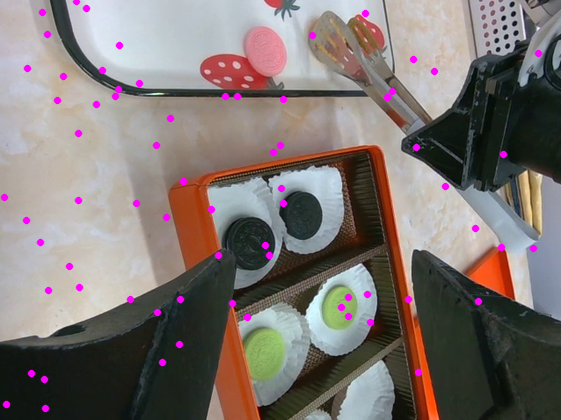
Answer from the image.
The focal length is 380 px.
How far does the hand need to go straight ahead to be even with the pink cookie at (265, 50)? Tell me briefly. Estimated 26.2 cm.
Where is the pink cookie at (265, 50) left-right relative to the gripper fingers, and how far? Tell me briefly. Close to 5.3 cm to the left.
